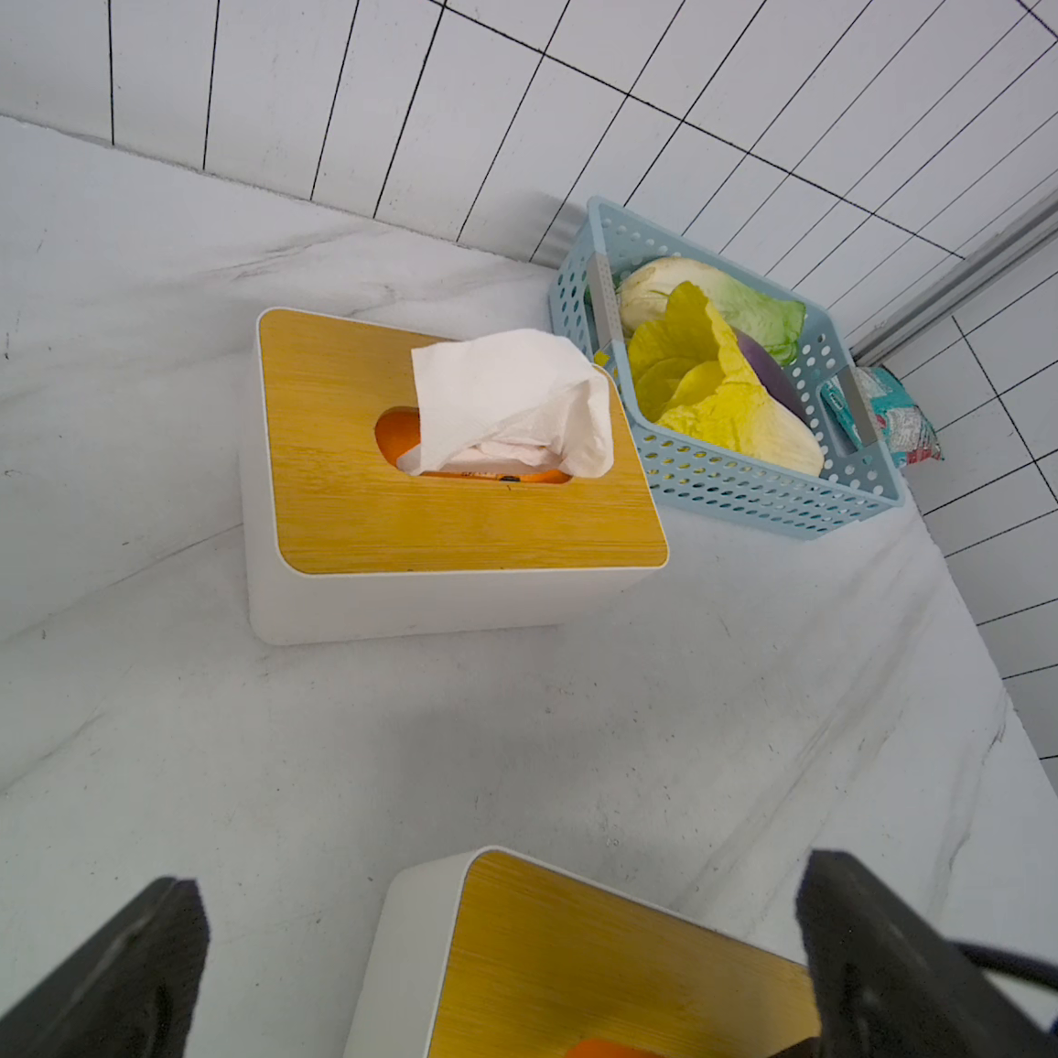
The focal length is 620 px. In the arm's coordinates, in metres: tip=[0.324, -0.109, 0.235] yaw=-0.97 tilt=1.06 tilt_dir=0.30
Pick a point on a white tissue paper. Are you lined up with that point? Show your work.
White tissue paper: at (512, 394)
Spot straight below the gripper: (234, 913)
Gap right in the image ≈ 0.057 m
Gap up in the image ≈ 0.175 m
Image right, in the arm's axes = (cos(yaw), sin(yaw)) = (cos(-0.97), sin(-0.97)) = (0.565, -0.825)
Image up, in the arm's axes = (-sin(yaw), cos(yaw)) = (0.825, 0.565)
Move = gap right · image right + gap up · image up = 0.057 · (0.565, -0.825) + 0.175 · (0.825, 0.565) = (0.177, 0.052) m
Goal = tip + move = (0.324, -0.109) + (0.177, 0.052) = (0.501, -0.057) m
Distance to move = √(0.177² + 0.052²) = 0.184 m
Lined up (within 0.02 m)? 0.184 ≥ 0.02, so no
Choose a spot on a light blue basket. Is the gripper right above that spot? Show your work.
Light blue basket: at (707, 479)
Spot straight below the gripper: (234, 913)
Gap right in the image ≈ 0.282 m
Gap up in the image ≈ 0.264 m
Image right, in the arm's axes = (cos(yaw), sin(yaw)) = (cos(-0.97), sin(-0.97)) = (0.565, -0.825)
Image up, in the arm's axes = (-sin(yaw), cos(yaw)) = (0.825, 0.565)
Move = gap right · image right + gap up · image up = 0.282 · (0.565, -0.825) + 0.264 · (0.825, 0.565) = (0.377, -0.083) m
Goal = tip + move = (0.324, -0.109) + (0.377, -0.083) = (0.701, -0.192) m
Distance to move = √(0.377² + (-0.083)²) = 0.386 m
Lined up (within 0.02 m)? 0.386 ≥ 0.02, so no
